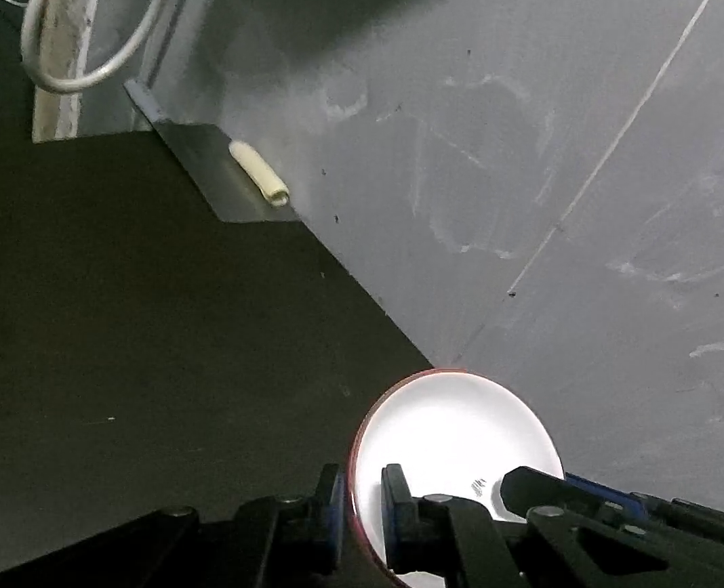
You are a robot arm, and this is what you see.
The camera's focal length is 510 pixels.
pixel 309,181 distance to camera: 451 millimetres
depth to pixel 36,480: 203 millimetres
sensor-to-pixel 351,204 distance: 422 millimetres
